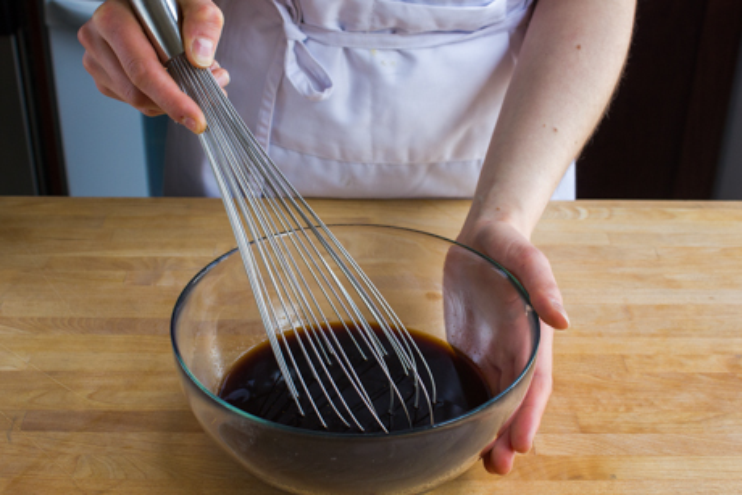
> Tell me the distance from the viewpoint to the dark brown sauce. Report lengths in centimetres.
That's 59.9 cm.
> Check the length of the dark brown sauce. Report lengths in centimetres.
Estimated 16.4 cm.
